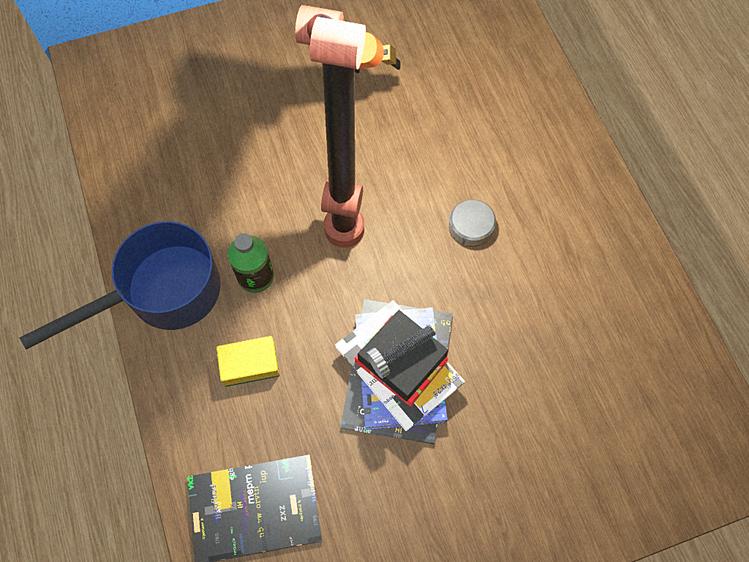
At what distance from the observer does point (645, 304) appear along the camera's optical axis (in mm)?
1399

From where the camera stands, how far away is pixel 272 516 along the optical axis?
4.091 feet

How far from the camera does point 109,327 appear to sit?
2.317 m

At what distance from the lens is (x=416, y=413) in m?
1.278

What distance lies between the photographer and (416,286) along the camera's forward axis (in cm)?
141.1

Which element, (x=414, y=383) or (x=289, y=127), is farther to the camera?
(x=289, y=127)

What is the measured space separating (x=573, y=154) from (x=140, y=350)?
2.933 feet

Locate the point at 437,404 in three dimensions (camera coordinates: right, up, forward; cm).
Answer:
(10.3, -20.4, 128.5)

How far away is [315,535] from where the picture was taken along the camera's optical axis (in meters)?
1.236

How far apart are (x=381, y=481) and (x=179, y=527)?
33.3cm

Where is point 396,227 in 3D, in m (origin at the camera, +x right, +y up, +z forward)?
(0.040, 0.101, 1.457)

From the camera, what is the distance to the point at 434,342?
125.8cm

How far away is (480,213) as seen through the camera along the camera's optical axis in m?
1.429

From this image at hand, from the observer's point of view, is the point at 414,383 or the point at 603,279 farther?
the point at 603,279

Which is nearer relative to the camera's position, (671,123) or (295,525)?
(295,525)

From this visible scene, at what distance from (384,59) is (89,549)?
153.2 cm

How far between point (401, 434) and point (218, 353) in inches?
13.31
